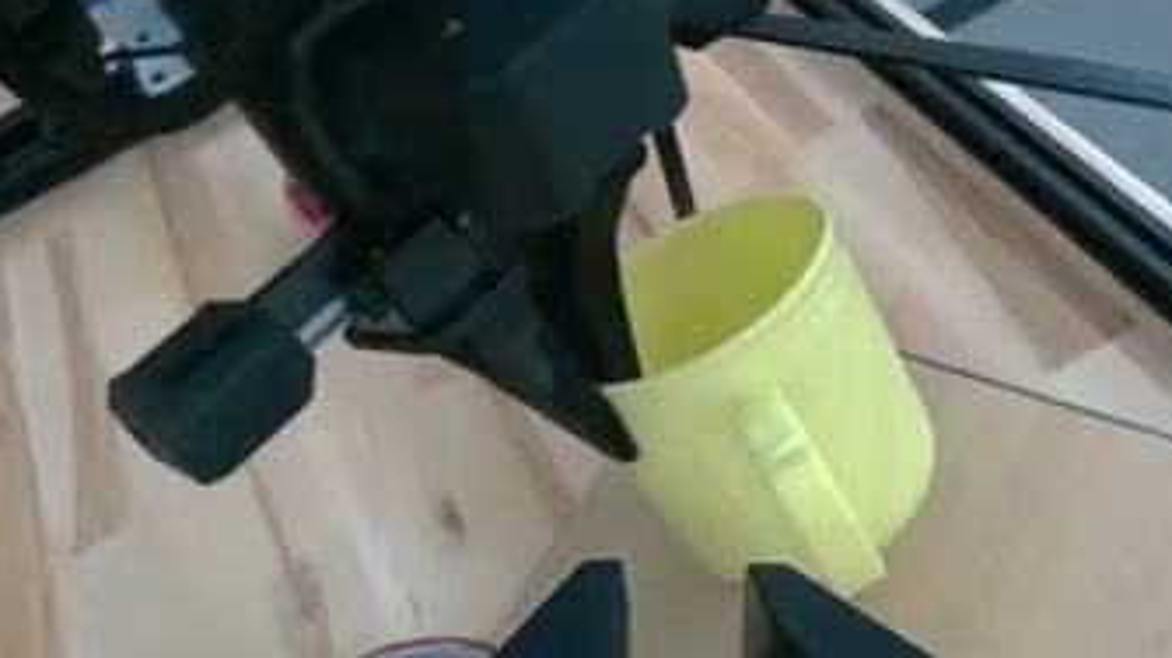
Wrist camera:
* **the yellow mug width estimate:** 0.08 meters.
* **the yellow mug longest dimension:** 0.12 meters.
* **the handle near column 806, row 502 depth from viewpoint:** 0.30 meters.
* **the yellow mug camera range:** 0.28 meters.
